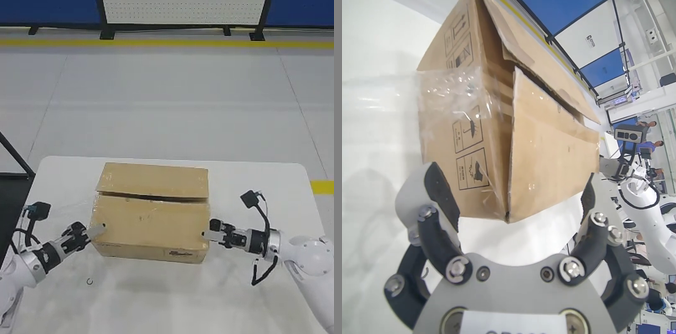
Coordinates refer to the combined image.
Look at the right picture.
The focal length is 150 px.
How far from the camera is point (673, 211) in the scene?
126.4cm

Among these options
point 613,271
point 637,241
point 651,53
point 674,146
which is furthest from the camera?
point 674,146

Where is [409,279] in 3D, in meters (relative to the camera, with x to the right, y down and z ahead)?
(-0.045, 0.051, 0.066)

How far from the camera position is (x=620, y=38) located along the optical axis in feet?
8.501

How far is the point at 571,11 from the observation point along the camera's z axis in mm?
2076

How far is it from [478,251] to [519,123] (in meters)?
0.252

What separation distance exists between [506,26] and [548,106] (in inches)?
3.48

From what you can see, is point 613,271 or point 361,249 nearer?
point 613,271

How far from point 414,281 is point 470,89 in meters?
0.149

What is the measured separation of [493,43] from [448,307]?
199mm

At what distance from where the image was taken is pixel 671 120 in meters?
4.647

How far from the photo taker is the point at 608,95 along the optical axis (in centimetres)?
474.5

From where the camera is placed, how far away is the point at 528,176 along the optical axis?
0.139 metres

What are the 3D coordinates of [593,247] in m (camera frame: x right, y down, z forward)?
(0.037, 0.036, 0.064)

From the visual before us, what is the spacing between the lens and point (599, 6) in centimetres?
199.2

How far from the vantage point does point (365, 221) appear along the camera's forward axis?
0.179 m

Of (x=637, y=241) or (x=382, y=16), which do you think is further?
(x=637, y=241)

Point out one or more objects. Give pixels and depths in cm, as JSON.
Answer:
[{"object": "box", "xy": [530, 136], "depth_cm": 13.9}]
